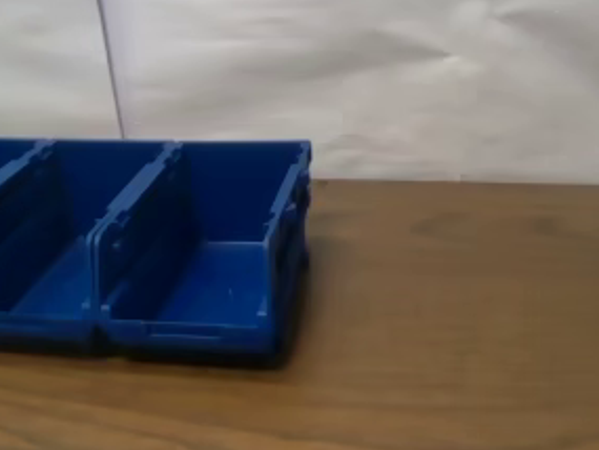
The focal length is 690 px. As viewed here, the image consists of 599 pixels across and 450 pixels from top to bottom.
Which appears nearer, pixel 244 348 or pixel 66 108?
pixel 244 348

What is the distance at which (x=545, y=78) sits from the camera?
1.785 ft

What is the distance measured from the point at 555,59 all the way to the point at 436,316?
0.800 feet

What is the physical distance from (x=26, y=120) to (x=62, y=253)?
191mm

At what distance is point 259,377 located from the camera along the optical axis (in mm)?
381

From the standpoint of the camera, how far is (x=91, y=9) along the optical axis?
1.909ft

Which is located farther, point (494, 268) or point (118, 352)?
point (494, 268)

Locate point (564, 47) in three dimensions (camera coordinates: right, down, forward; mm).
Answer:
(202, -135, 532)

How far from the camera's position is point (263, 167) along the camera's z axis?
19.33 inches

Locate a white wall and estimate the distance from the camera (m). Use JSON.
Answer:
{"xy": [585, 9], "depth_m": 0.518}

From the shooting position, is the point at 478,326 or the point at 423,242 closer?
the point at 478,326

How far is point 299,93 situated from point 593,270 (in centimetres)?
27.2

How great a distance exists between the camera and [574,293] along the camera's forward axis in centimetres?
44.0

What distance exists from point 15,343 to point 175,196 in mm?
138

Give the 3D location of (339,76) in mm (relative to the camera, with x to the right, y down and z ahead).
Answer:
(33, -120, 572)

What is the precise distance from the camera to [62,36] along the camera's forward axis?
23.50 inches

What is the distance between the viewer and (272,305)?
35.8cm

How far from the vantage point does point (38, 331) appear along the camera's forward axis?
1.269 ft
